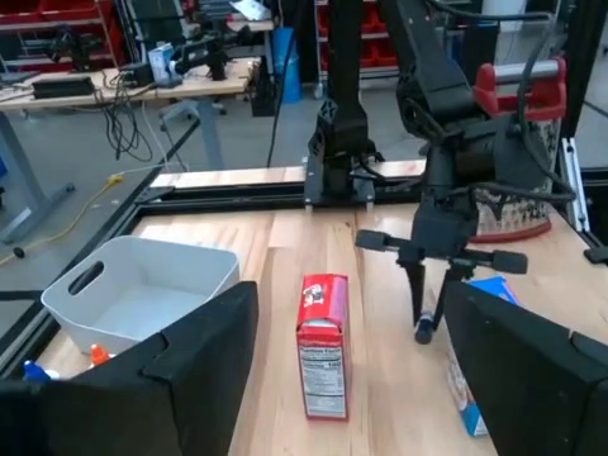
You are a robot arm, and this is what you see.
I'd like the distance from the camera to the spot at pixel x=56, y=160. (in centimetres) 348 cm
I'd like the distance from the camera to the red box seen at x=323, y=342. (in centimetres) 33 cm
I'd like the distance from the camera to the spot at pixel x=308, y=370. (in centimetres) 35 cm
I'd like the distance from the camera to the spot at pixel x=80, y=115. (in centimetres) 459 cm
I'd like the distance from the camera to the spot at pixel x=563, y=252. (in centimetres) 57 cm
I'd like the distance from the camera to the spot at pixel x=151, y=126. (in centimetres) 375 cm
